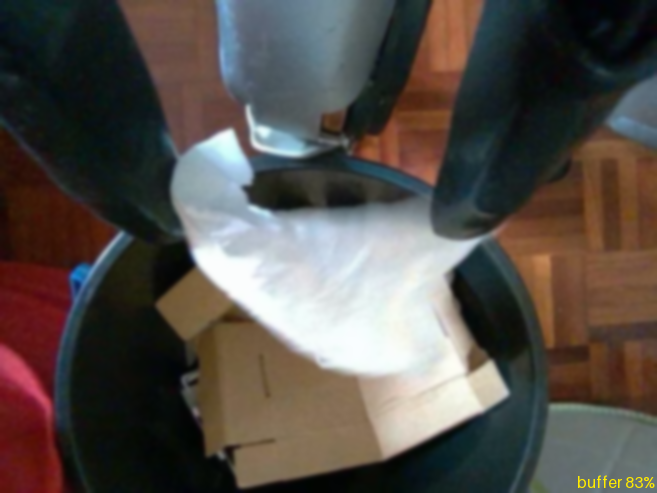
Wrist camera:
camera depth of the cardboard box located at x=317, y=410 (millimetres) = 363
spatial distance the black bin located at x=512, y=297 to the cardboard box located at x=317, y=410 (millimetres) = 196
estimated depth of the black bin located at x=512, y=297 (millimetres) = 262
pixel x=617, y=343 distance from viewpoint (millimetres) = 594
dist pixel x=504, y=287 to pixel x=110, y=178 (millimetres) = 249
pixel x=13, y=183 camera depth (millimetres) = 557
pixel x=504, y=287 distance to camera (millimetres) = 266
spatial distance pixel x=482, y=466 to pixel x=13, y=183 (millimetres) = 644
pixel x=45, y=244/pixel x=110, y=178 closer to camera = pixel x=110, y=178
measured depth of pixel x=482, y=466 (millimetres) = 295
